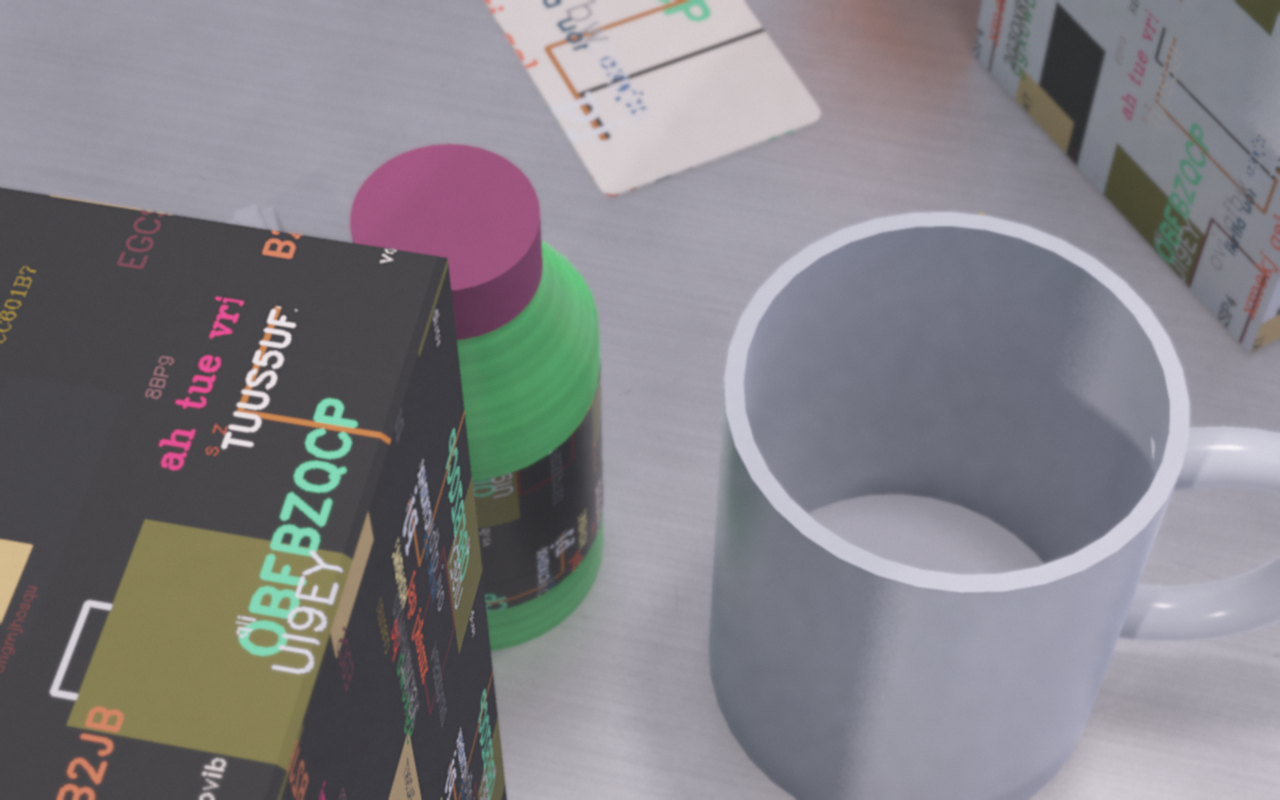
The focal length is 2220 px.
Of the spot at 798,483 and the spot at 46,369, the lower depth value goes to the spot at 46,369.
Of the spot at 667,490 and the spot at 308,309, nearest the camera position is the spot at 308,309.
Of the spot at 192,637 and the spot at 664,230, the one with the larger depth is the spot at 664,230.
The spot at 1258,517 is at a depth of 44 centimeters.
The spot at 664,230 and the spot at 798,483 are 8 centimeters apart.
